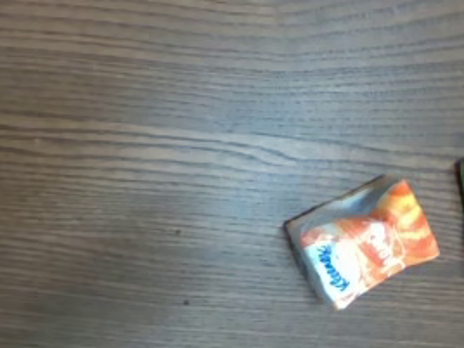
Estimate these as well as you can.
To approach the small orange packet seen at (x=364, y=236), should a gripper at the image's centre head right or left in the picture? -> right
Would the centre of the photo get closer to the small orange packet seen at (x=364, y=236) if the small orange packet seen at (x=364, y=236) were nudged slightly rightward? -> no
